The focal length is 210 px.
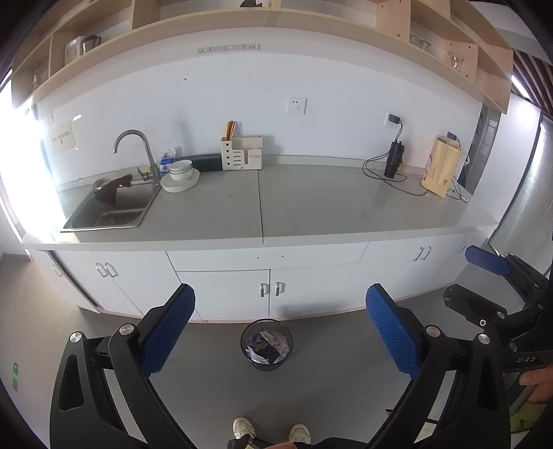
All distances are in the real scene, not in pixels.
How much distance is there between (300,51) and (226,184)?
75.3 cm

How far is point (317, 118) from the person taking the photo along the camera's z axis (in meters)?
1.00

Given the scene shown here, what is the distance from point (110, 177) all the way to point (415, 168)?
206.0cm

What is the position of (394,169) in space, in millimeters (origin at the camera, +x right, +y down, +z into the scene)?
(685, -349, 1098)

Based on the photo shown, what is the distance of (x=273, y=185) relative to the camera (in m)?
0.95

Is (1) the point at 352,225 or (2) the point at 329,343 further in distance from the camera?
(2) the point at 329,343

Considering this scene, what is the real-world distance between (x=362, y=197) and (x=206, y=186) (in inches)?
28.54

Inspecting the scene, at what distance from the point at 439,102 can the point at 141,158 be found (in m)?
1.91

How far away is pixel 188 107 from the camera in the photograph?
2.872 ft

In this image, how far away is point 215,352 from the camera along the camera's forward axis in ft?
3.44

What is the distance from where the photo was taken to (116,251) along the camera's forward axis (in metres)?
0.69

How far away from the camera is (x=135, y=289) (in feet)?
2.90

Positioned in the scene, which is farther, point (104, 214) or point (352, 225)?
point (104, 214)

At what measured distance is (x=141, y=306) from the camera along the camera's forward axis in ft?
3.30

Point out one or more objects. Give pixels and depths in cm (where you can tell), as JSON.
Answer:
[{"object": "plate", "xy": [179, 185], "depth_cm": 88.2}, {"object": "charging cable", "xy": [396, 181]}]

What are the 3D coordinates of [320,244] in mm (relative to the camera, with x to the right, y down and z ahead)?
(147, 58, 750)

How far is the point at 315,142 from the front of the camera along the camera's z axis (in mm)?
1092
